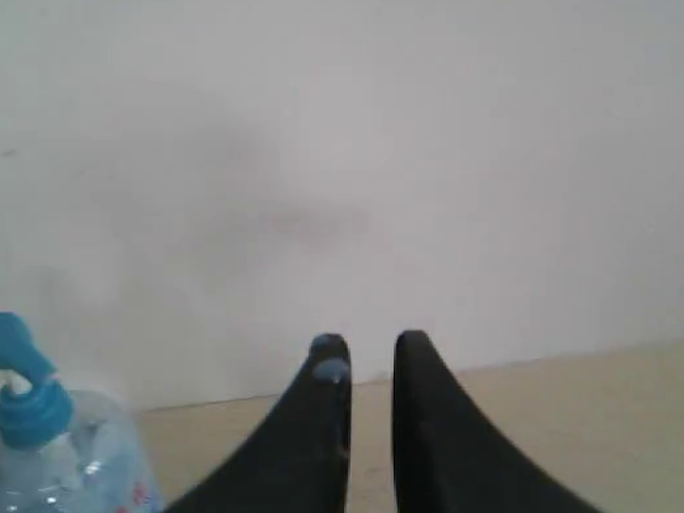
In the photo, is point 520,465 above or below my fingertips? below
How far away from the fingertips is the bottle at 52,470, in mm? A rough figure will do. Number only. 265
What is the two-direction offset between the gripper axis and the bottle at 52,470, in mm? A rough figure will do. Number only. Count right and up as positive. -151, -158
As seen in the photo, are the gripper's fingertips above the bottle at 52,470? yes
